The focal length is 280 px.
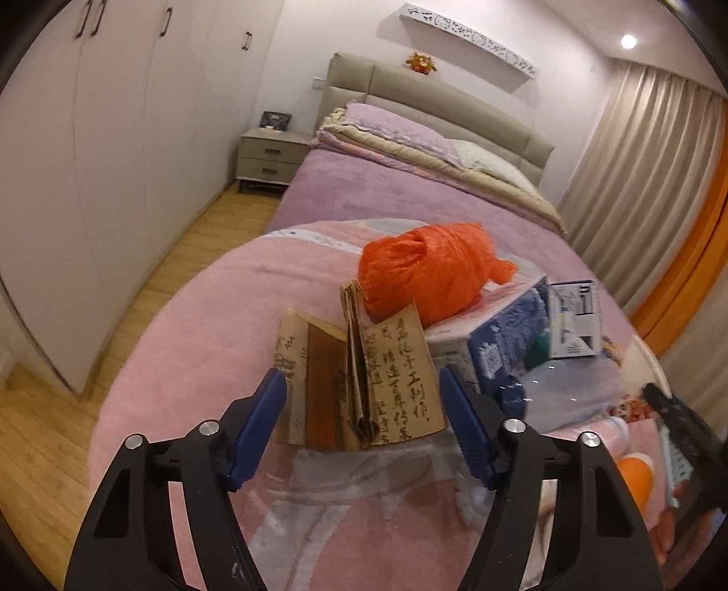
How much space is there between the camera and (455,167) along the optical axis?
1393 mm

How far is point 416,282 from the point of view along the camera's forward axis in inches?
6.80

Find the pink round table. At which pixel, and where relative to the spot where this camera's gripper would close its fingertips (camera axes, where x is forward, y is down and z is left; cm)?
(196, 328), offset (3.3, -1.7, 11.3)

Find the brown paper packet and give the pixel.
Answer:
(360, 378)

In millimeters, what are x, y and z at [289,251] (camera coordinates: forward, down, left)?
(235, -44, 66)

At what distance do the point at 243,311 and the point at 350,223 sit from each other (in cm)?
17.2

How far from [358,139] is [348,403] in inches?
56.16

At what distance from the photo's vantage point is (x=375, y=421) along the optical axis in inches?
5.31

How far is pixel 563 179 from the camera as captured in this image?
2.073m

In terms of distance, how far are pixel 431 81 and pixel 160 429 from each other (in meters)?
2.259

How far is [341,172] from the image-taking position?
1046 millimetres

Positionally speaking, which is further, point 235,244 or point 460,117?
point 460,117

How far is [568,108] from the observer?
159.5 centimetres

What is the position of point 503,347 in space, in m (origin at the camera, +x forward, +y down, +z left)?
(0.142, 0.026, -0.078)

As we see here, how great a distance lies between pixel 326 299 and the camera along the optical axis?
8.18 inches

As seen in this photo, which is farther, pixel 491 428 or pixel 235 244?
pixel 235 244

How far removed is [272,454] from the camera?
0.411ft

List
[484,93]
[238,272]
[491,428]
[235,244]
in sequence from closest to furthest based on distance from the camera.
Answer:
[491,428] → [238,272] → [235,244] → [484,93]

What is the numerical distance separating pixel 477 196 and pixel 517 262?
126.8 cm
